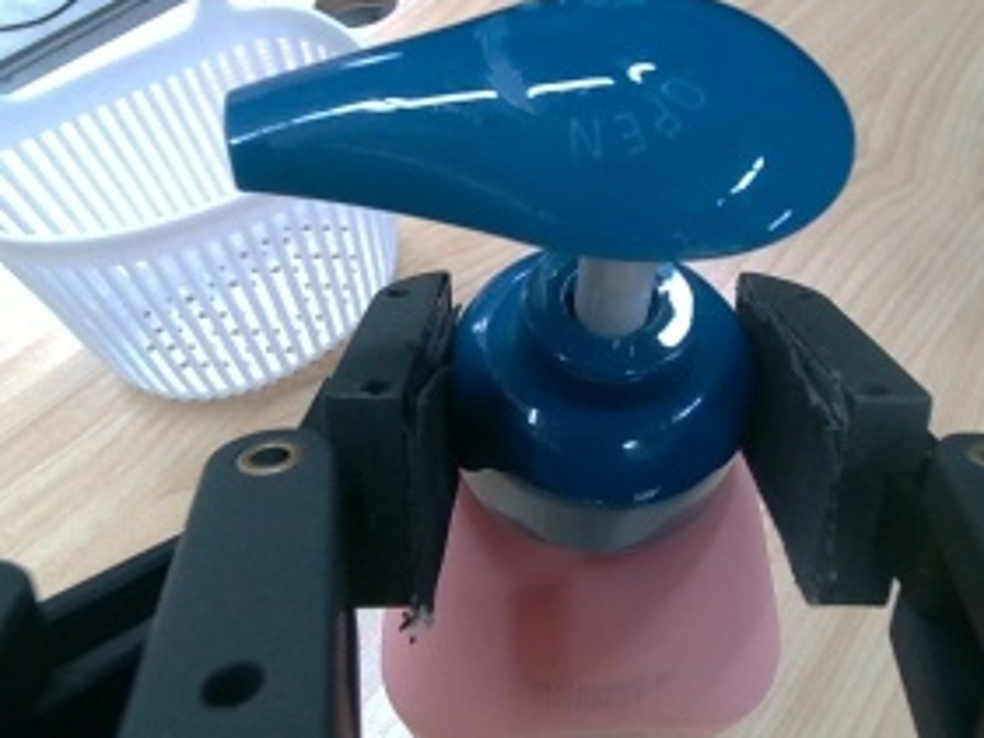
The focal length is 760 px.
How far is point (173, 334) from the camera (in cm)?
25.1
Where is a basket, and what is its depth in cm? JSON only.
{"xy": [155, 243], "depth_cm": 21.5}
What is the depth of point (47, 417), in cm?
28.9
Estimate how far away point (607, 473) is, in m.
0.09
